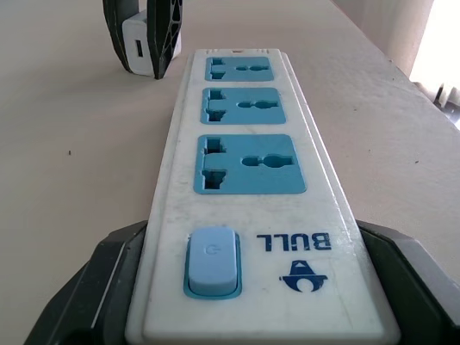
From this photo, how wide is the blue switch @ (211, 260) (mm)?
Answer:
Best guess: 12 millimetres.
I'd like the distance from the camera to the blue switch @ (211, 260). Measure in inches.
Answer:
Estimated at 2.9 inches.
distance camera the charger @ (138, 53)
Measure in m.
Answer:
It's about 0.238 metres away.
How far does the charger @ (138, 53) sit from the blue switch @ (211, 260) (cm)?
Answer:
Straight line: 21.0 centimetres.
